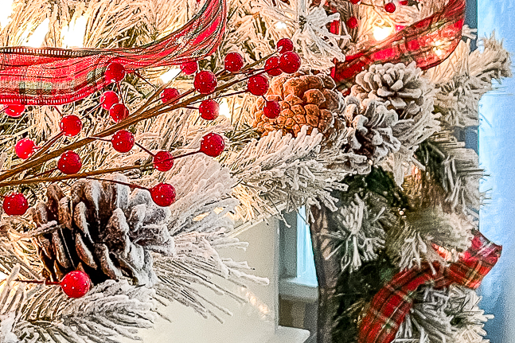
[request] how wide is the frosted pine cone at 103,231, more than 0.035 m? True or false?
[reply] True
